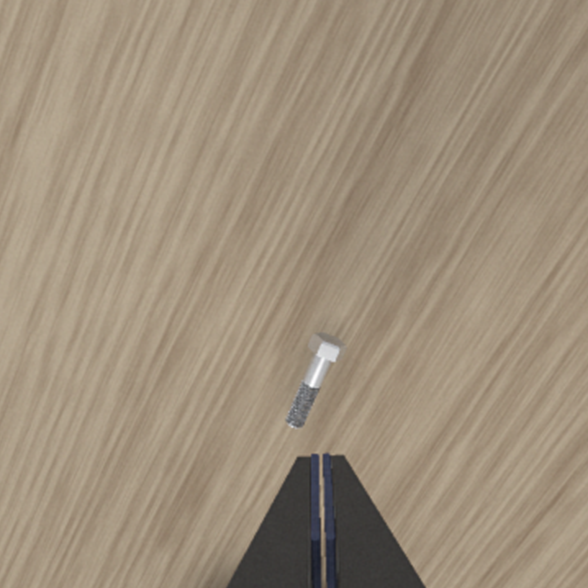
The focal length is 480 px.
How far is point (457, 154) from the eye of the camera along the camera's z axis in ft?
0.561

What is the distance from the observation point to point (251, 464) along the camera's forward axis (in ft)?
0.666

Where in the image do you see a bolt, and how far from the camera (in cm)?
[313,375], 18.2 cm

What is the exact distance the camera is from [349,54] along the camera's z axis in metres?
0.165

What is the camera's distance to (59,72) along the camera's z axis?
169mm

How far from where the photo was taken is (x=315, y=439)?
200 millimetres

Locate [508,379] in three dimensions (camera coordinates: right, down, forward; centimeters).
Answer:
(8.9, 3.5, 19.1)

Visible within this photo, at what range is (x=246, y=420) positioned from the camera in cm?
19.8

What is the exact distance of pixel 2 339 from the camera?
19.3 cm

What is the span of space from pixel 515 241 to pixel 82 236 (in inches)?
6.31

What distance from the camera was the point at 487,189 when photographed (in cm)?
17.3

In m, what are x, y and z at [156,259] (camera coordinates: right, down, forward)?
(-0.050, -0.012, 0.183)
